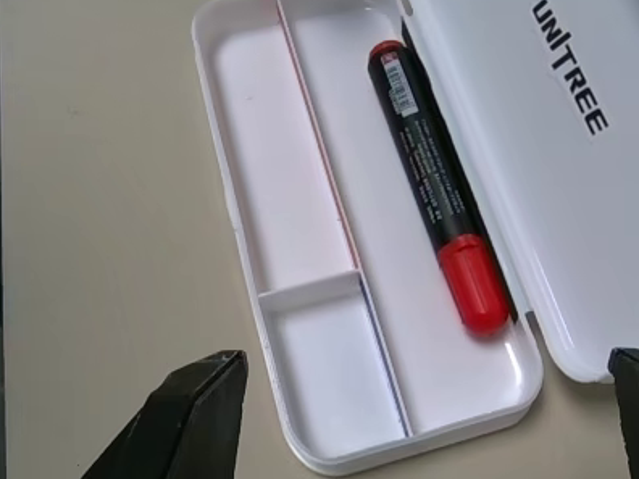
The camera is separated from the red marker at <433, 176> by 23 centimeters.
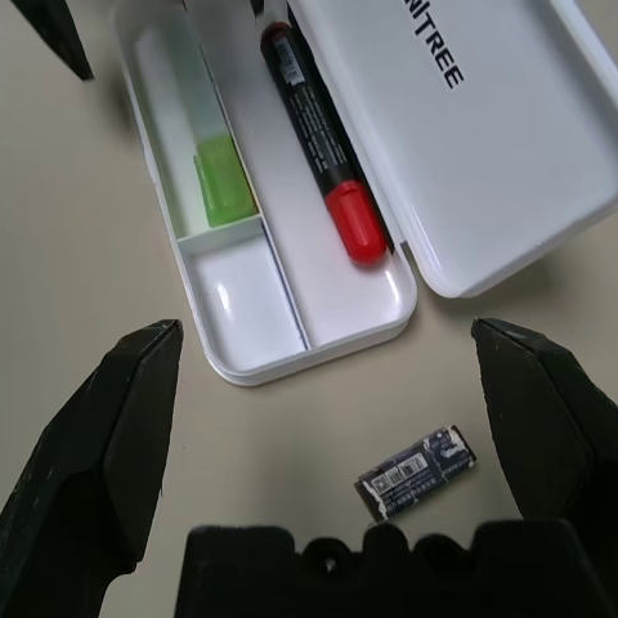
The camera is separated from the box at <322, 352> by 20 centimeters.
